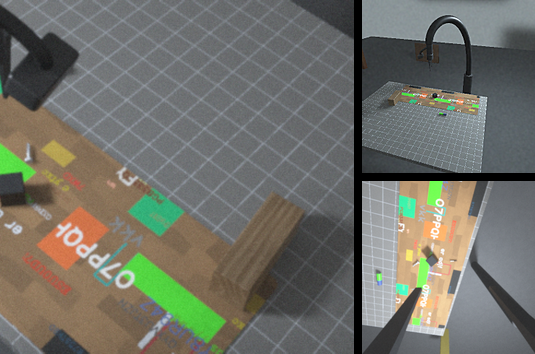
Between the cube near [432, 260] and the battery near [379, 278], the distance is 21.9 cm.
The range from the camera to the cube near [432, 260] is 29.1 cm.
The depth of point [463, 311] is 139.2 cm.
In camera coordinates, point [391, 229] has a depth of 28.0 cm.
Going straight from the bolt near [418, 262] to point [521, 274] covers 136.2 cm.
As for point [434, 326] and the battery near [379, 278], the farther away is point [434, 326].
The range from the camera to the bolt near [418, 262] is 31.3 cm.
The camera is separated from point [471, 280] by 119.3 cm.
